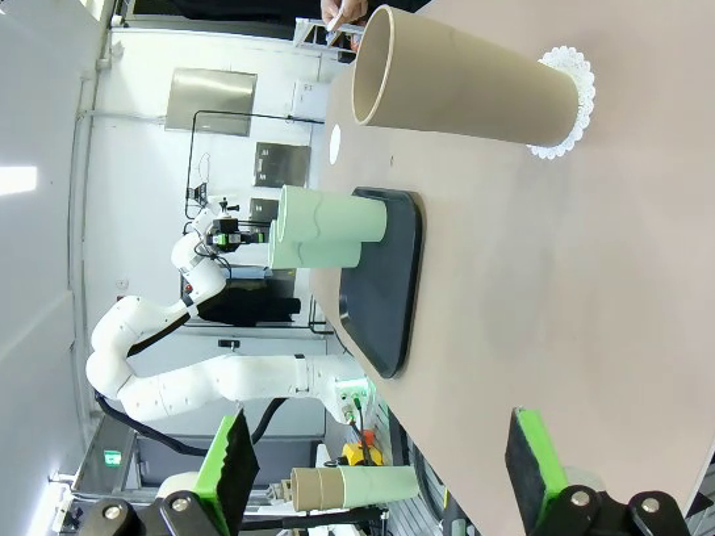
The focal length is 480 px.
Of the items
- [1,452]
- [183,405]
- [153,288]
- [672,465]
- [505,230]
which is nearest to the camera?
[672,465]

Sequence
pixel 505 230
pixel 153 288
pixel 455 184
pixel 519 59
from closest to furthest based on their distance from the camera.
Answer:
pixel 519 59, pixel 505 230, pixel 455 184, pixel 153 288

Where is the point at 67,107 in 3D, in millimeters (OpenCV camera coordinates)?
(-2367, -1335, 3248)

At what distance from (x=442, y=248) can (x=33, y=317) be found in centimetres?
355.2

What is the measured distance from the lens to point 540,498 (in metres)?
0.095

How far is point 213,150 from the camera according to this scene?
4200 millimetres

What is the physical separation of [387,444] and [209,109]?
12.716 ft

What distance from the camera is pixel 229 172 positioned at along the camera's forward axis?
427.6 centimetres

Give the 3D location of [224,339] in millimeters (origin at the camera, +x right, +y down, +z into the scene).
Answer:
(-1303, 688, 4491)

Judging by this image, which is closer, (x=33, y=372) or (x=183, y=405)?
(x=183, y=405)

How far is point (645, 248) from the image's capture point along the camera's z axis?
0.261 m

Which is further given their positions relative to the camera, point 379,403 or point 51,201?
point 51,201

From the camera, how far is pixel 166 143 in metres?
4.070

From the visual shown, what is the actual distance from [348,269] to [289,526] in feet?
1.650

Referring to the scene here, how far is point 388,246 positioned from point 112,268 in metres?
4.131

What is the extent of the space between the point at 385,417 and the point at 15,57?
3.002 m

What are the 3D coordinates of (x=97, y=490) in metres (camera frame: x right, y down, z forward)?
(-2.448, 2.037, 3.650)

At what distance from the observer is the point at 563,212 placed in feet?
1.129

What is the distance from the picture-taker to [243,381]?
1064 millimetres

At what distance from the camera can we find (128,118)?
393.4cm

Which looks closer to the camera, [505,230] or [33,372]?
[505,230]

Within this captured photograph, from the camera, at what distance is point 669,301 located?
0.786 ft
